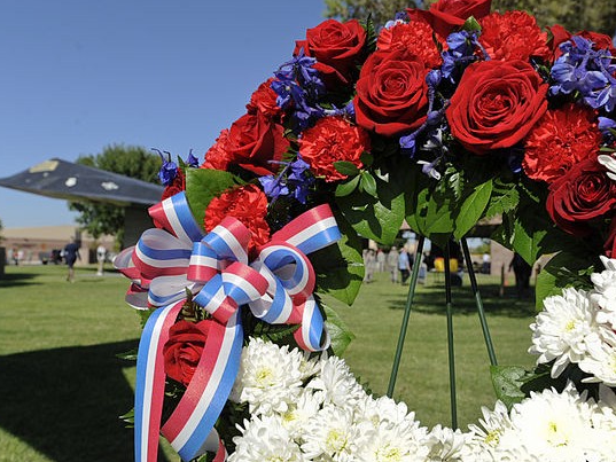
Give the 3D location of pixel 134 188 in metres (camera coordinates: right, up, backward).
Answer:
(-2.60, 0.64, -8.32)

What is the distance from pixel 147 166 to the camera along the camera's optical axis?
4089 cm

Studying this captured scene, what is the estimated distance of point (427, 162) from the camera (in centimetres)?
160

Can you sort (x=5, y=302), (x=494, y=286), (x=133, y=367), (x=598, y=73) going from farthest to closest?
(x=494, y=286) → (x=5, y=302) → (x=133, y=367) → (x=598, y=73)

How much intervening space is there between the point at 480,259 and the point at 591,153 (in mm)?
42626

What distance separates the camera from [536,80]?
5.08ft

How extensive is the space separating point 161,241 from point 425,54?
98cm

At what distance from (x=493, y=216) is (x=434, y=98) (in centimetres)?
40

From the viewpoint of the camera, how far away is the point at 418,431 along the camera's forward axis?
1.41 m

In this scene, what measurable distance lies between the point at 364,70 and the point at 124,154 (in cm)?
4110

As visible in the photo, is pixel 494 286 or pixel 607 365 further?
pixel 494 286

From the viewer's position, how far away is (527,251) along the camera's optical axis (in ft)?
5.14

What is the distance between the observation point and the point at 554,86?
1.54 metres

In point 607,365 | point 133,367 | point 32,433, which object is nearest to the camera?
point 607,365

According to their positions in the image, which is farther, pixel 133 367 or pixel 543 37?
pixel 133 367

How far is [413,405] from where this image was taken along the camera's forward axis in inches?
213

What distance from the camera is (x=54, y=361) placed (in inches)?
308

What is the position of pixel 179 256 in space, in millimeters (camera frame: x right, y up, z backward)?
(-391, -77, -1679)

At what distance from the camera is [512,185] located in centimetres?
159

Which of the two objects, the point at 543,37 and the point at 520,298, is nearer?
the point at 543,37

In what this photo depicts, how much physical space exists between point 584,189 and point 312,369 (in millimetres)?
885

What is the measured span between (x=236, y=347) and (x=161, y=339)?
22 cm

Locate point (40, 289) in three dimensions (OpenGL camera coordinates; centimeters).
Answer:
(-932, -205, -1928)
